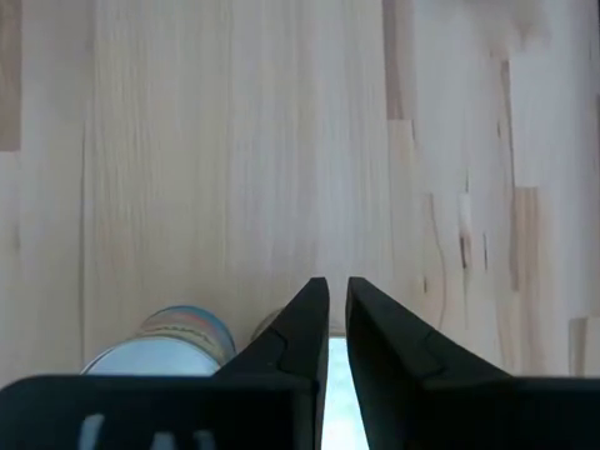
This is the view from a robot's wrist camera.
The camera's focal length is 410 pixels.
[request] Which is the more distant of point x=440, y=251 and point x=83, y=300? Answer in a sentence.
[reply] Of point x=440, y=251 and point x=83, y=300, the one farther from the camera is point x=440, y=251.
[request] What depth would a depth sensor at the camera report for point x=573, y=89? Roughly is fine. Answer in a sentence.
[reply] Point x=573, y=89 lies at roughly 366 mm from the camera.
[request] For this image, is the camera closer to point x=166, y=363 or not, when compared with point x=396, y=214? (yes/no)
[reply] yes
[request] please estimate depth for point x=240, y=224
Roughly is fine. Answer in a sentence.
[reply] Looking through the camera, point x=240, y=224 is about 312 mm away.
